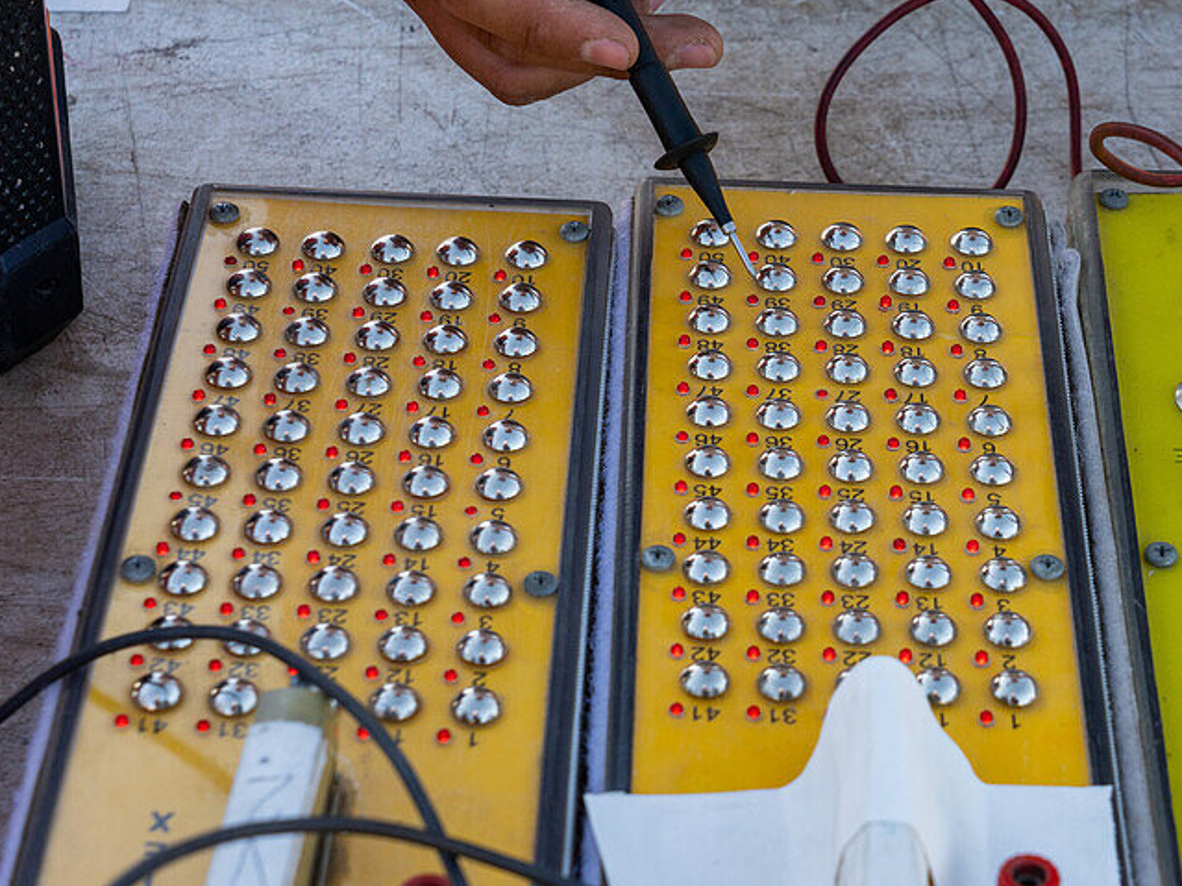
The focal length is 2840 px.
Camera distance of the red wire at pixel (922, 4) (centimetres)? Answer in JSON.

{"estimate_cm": 93.7}

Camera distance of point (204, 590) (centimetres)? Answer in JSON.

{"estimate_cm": 73.0}

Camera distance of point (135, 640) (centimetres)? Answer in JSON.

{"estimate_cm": 70.0}

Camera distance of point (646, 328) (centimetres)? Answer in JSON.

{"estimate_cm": 80.7}

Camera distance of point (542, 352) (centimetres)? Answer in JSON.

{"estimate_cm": 79.7}

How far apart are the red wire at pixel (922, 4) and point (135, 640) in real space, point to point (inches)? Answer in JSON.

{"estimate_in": 14.2}

